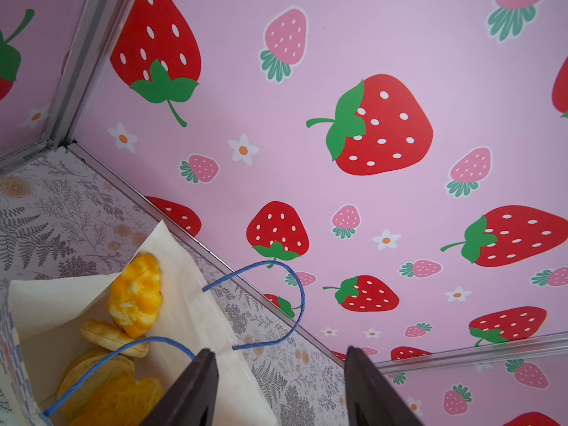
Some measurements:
[request] Which sits further from the lens, pixel (176, 313) or pixel (353, 195)? Reply in plain English.
[reply] Given pixel (353, 195) and pixel (176, 313), the farther one from the lens is pixel (353, 195).
[request] How long would a straight line from pixel (491, 71) to pixel (353, 195) be? Measure in centimeters. Reply in plain English.
[reply] The Euclidean distance from pixel (491, 71) to pixel (353, 195) measures 26.6 centimetres.
[request] Depth check: which is nearer the camera, pixel (216, 245) or pixel (396, 238)? Reply in plain English.
[reply] In this photo, of pixel (216, 245) and pixel (396, 238), the one closer to the camera is pixel (396, 238).
[request] Does pixel (491, 71) lie beyond 50 centimetres of the camera? Return a boolean.
[reply] false
[request] is pixel (539, 290) nearer to camera compared to pixel (210, 361)
Return a boolean.
[reply] false
